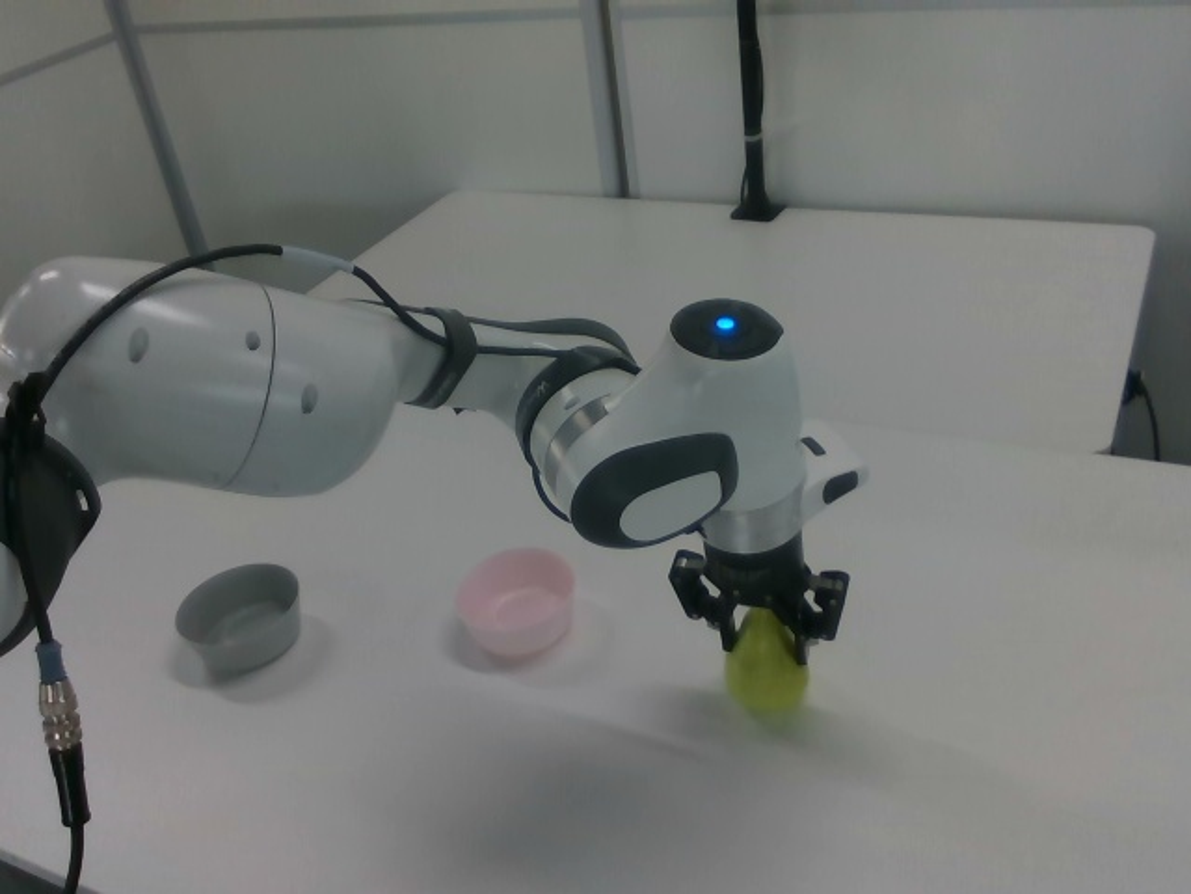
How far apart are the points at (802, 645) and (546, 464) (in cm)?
31.0
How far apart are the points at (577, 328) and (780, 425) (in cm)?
15.8
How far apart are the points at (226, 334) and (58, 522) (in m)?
0.115
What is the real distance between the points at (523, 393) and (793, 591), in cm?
26.9
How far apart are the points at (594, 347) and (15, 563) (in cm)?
39.6
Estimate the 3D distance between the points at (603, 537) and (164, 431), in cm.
28.5
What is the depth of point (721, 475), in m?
0.710
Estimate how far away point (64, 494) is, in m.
0.497
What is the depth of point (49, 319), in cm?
50.8
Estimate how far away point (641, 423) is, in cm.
69.4
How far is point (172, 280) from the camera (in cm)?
54.4
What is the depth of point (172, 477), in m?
0.566
